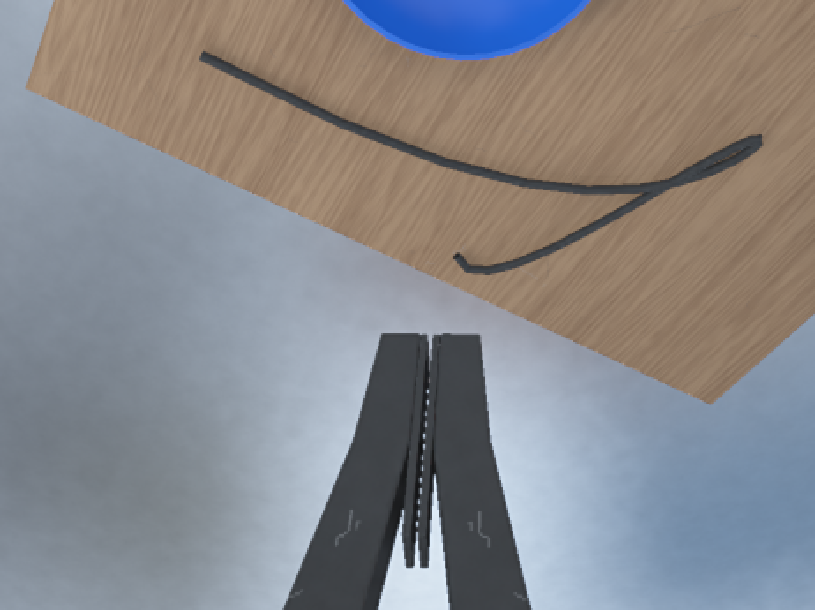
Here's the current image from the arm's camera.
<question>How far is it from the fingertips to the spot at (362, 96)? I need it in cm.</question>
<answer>32.5 centimetres</answer>
